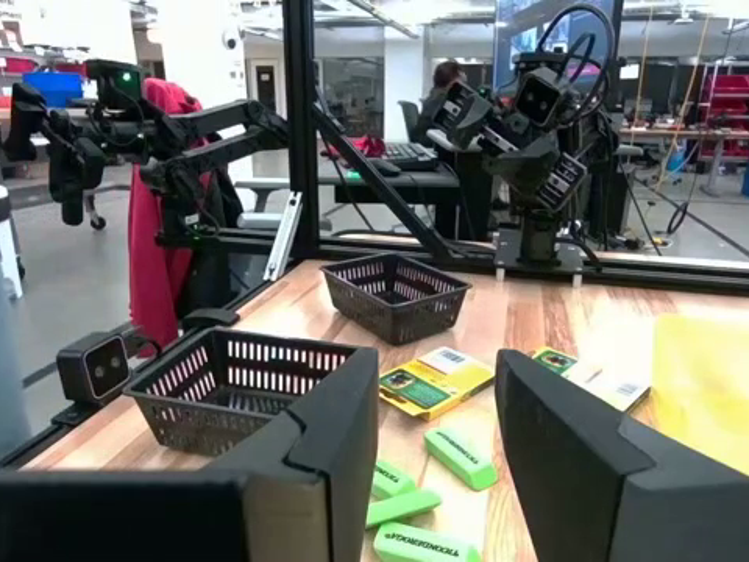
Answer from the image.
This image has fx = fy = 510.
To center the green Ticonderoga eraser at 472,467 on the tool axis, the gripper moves 4.5cm to the right and 18.2cm down.
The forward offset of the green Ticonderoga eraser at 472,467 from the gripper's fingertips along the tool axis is 18.2cm.
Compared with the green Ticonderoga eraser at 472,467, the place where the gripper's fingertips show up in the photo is higher.
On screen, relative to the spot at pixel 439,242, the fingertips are lower.
